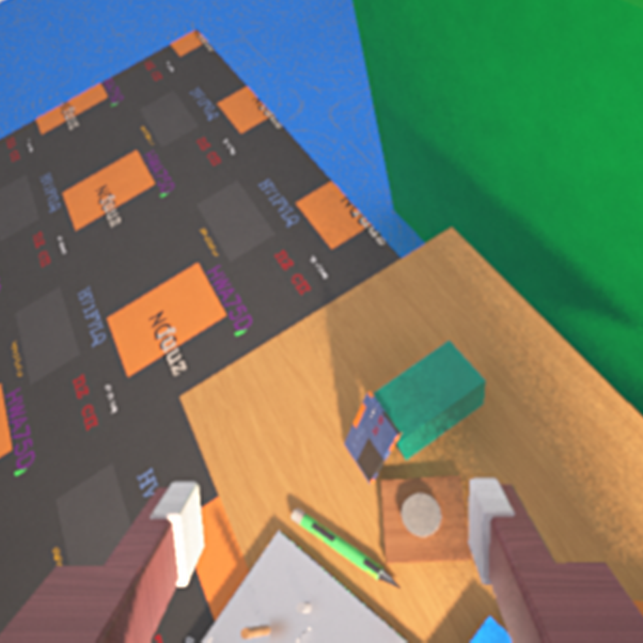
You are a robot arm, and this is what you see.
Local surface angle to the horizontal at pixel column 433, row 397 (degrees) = 0
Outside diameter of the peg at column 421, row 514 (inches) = 1.4
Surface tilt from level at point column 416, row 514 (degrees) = 0
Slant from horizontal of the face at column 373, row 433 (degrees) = 60
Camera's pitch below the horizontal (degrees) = 58
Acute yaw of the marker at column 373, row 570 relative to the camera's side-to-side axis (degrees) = 34
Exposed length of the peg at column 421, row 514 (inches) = 0.4
